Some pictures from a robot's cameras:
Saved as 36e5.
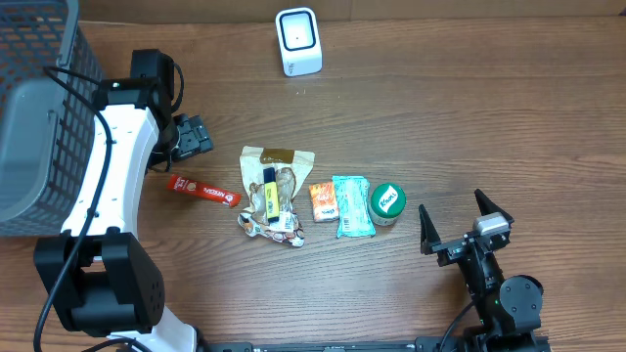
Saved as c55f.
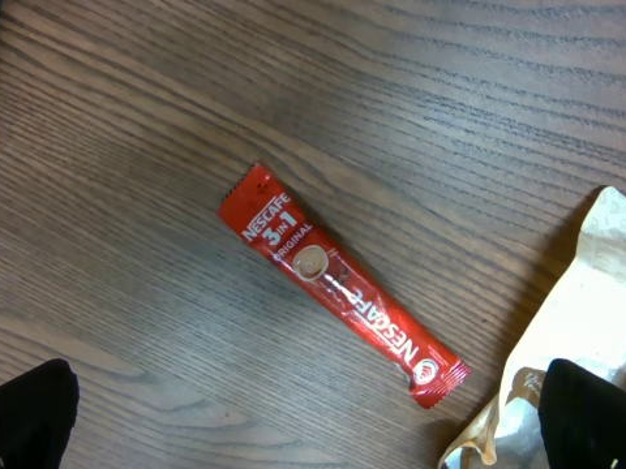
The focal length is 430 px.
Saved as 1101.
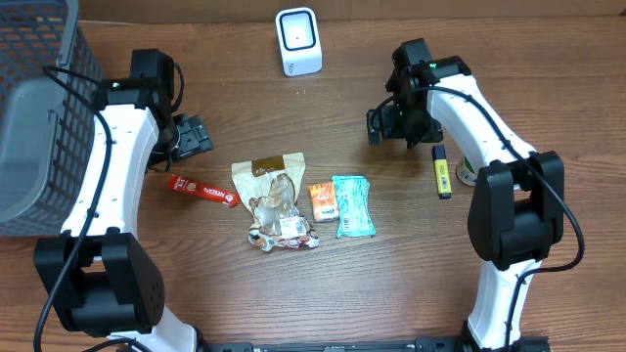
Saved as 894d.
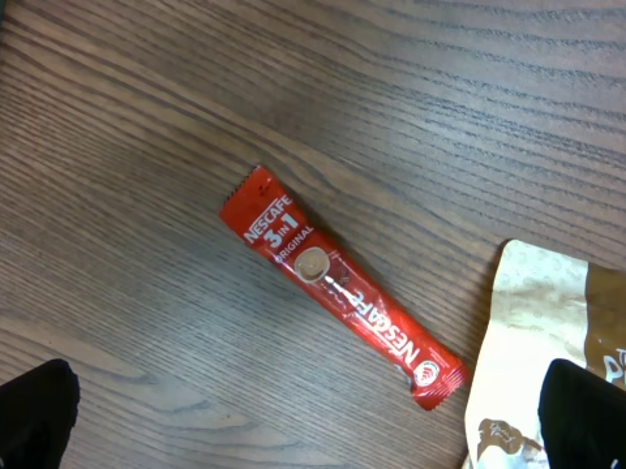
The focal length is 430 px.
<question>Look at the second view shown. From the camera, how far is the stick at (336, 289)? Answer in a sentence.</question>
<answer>Measured from the camera, the stick at (336, 289) is 0.213 meters away.</answer>
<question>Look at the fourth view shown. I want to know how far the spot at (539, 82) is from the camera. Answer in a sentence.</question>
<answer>From the look of it, the spot at (539, 82) is 0.192 meters from the camera.</answer>
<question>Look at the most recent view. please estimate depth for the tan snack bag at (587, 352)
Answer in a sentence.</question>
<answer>The scene depth at the tan snack bag at (587, 352) is 0.201 meters.</answer>
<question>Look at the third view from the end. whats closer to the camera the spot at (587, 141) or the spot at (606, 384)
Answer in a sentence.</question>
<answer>In the comparison between the spot at (587, 141) and the spot at (606, 384), the closer to the camera is the spot at (606, 384).</answer>
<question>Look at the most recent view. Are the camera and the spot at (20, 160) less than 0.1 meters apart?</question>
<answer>No</answer>
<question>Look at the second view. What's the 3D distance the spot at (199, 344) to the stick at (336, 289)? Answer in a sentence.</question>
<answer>The 3D distance between the spot at (199, 344) and the stick at (336, 289) comes to 0.089 meters.</answer>
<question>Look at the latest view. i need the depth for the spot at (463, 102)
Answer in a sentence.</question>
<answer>In camera coordinates, the spot at (463, 102) has a depth of 0.197 meters.</answer>
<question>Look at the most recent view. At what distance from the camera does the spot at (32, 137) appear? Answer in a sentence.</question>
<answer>Relative to the camera, the spot at (32, 137) sits at a depth of 0.213 meters.</answer>
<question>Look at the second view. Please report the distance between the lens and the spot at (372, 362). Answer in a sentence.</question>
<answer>Relative to the camera, the spot at (372, 362) sits at a depth of 0.237 meters.</answer>
